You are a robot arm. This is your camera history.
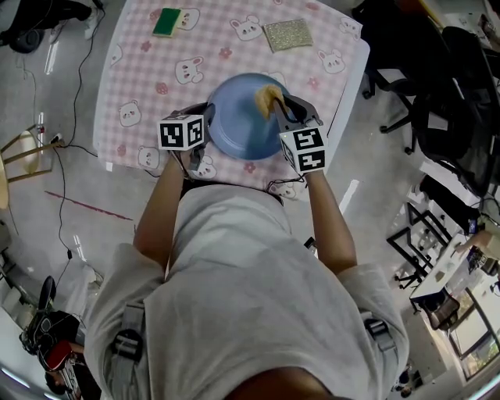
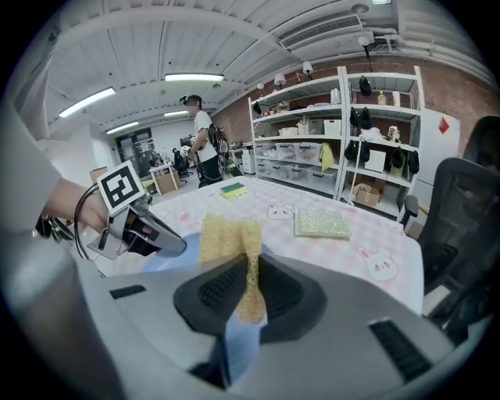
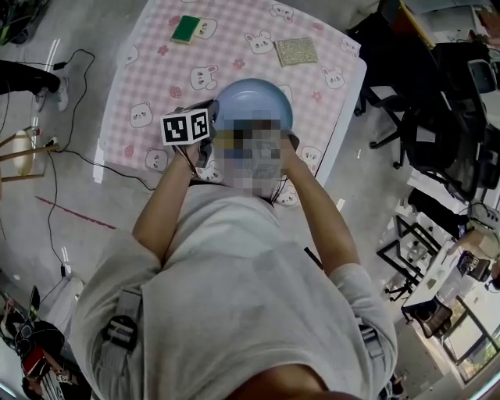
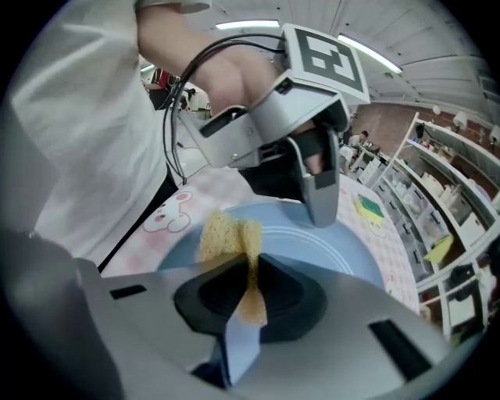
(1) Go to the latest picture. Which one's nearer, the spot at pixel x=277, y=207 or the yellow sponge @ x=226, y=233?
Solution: The yellow sponge @ x=226, y=233 is nearer the lens.
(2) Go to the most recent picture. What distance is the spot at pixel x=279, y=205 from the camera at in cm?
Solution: It's roughly 14 cm from the lens.
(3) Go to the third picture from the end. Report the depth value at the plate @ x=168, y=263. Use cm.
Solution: 18 cm.
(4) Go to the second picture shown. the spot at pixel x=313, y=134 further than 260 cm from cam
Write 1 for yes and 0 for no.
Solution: 0
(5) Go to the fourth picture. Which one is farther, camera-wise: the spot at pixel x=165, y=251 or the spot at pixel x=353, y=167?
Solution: The spot at pixel x=353, y=167 is the farther one.
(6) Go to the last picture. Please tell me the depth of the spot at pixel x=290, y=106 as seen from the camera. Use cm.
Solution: About 8 cm from the camera.
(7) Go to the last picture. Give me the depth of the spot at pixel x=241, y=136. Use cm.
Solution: It's about 10 cm away.
